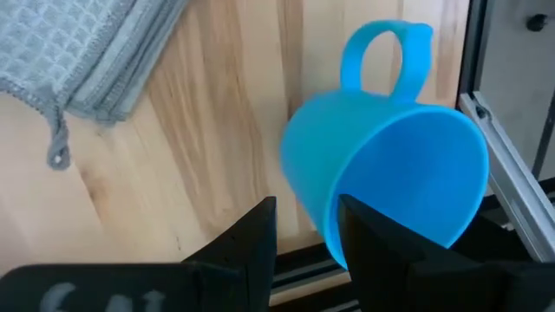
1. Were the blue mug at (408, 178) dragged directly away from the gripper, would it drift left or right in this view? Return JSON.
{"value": "right"}
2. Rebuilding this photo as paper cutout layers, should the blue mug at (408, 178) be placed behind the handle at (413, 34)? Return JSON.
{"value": "yes"}
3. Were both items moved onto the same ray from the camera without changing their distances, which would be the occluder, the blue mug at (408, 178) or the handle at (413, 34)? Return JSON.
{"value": "the handle"}
